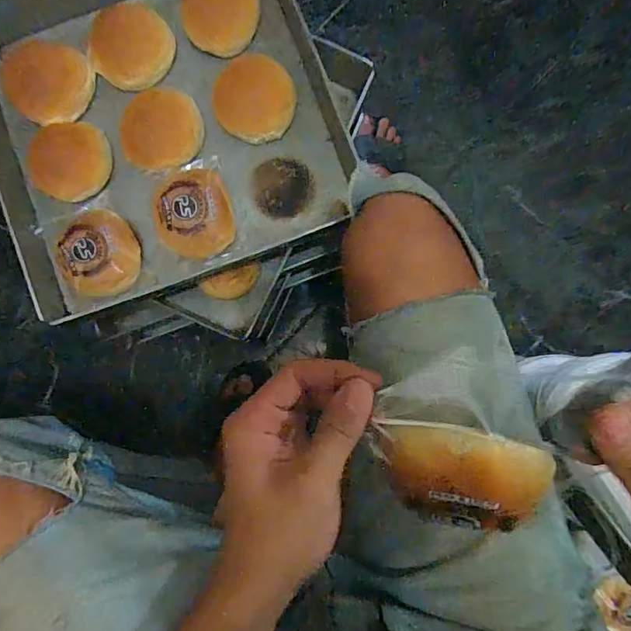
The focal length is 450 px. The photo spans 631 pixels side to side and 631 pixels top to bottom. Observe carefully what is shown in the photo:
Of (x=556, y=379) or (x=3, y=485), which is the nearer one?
(x=3, y=485)

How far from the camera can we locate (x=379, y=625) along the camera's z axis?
1.156 ft

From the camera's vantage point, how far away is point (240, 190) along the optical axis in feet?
1.909

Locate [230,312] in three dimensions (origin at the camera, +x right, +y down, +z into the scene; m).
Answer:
(-0.116, -0.004, 0.616)

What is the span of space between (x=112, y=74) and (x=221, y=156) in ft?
0.596

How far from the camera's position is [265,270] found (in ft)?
1.985

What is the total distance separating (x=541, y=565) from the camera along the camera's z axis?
0.350 metres

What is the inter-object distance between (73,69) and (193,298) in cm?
32.4

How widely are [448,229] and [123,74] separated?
1.561ft

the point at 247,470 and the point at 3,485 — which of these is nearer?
the point at 247,470

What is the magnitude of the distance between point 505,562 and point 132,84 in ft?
2.216

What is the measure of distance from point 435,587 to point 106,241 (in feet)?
1.610

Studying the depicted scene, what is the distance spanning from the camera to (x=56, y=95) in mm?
571

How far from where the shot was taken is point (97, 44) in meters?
0.581

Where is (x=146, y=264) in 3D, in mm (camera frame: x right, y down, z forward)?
(-212, -64, 563)

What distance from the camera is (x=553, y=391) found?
564 millimetres

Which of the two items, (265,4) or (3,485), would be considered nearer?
(3,485)

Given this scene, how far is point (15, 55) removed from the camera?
1.815ft

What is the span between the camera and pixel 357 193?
1.392 ft

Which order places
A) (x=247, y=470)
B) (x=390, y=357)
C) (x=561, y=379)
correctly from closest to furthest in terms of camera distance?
(x=247, y=470) → (x=390, y=357) → (x=561, y=379)

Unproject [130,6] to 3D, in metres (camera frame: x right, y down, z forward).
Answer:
(-0.233, -0.388, 0.578)

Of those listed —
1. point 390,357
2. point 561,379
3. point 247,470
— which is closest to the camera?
point 247,470

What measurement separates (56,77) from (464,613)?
2.369 ft
